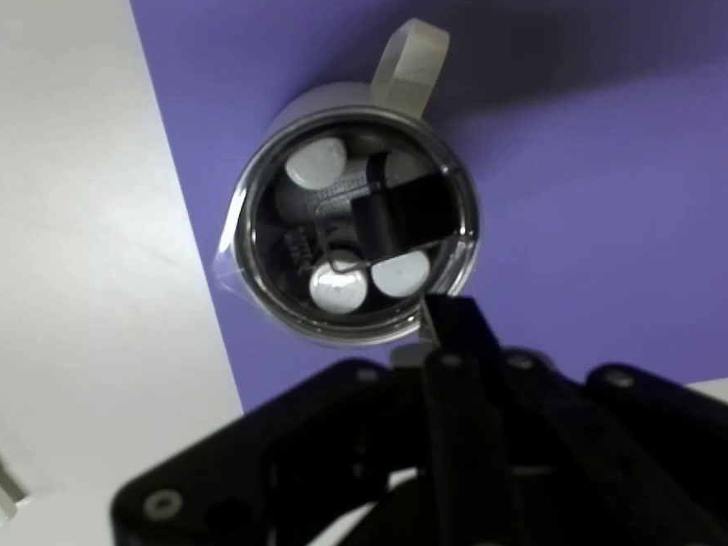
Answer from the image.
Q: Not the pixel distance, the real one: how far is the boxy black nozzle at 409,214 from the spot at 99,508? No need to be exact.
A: Roughly 297 mm in a straight line.
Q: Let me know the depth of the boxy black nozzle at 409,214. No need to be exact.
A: 201 mm, roughly.
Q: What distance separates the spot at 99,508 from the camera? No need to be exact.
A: Somewhere near 370 mm.
